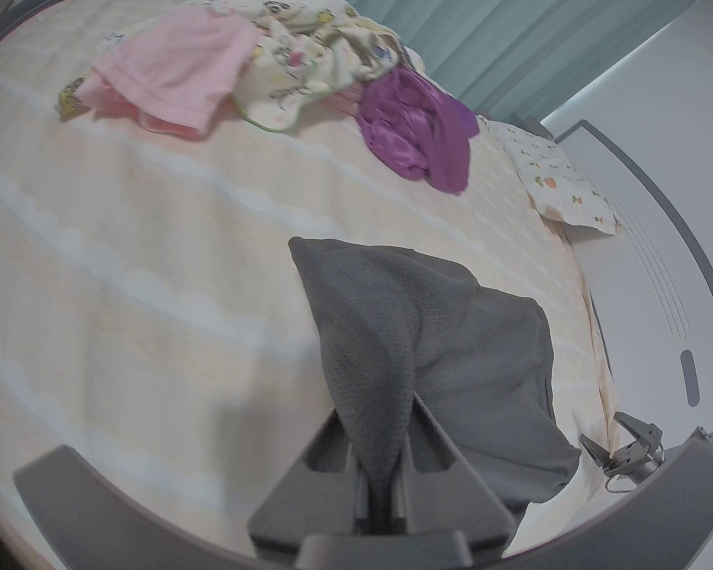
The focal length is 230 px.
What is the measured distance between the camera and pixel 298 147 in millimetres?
169

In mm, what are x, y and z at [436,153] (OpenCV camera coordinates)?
(89, -149, 221)

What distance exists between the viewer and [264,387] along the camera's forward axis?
10.2cm

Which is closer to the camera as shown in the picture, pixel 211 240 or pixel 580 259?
pixel 211 240

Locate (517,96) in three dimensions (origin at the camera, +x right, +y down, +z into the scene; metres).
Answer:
(0.976, -1.161, 0.906)

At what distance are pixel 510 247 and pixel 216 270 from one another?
38.8 centimetres

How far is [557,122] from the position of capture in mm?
826

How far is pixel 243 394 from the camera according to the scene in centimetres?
9.6

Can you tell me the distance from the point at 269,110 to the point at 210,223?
119mm

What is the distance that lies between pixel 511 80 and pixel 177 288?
5.658ft

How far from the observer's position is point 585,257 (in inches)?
22.70

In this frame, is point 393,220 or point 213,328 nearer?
point 213,328

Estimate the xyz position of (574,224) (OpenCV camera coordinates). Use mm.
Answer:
(693, -184, 512)

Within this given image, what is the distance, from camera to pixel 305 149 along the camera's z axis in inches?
6.74

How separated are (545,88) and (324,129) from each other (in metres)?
1.656

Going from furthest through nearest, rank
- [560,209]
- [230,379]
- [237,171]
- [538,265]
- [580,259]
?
[580,259] > [560,209] > [538,265] > [237,171] > [230,379]

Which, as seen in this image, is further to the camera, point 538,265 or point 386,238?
point 538,265

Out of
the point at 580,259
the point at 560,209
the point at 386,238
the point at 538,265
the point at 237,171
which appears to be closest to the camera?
the point at 237,171

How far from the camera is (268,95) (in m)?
0.149

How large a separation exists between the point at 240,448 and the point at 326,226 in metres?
0.137

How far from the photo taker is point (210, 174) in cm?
12.2

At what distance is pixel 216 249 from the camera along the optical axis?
4.44 inches

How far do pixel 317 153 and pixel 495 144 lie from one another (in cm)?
83.9
